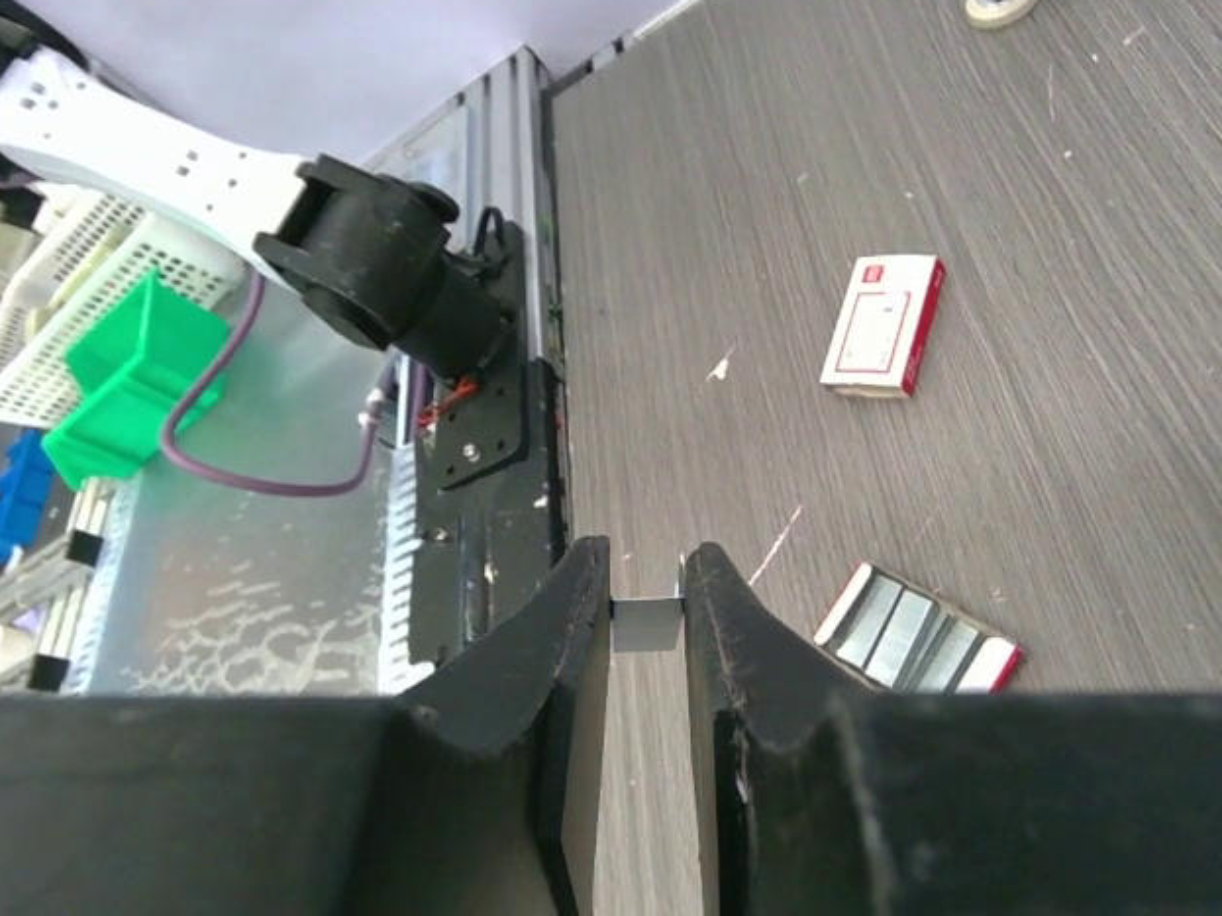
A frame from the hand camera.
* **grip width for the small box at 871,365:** 4.1 centimeters
